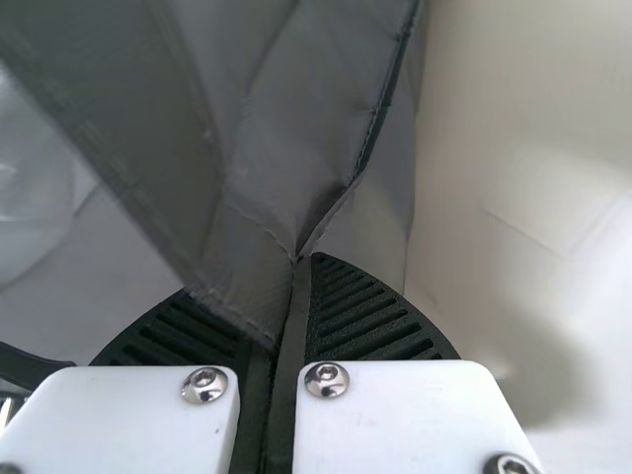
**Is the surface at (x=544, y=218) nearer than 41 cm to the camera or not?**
Yes

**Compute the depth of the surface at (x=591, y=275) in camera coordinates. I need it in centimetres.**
19.5 cm

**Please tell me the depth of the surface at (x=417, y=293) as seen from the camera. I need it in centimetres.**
27.7 cm

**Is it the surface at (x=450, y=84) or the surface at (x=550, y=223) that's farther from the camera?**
The surface at (x=450, y=84)

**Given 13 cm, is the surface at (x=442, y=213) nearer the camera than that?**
No

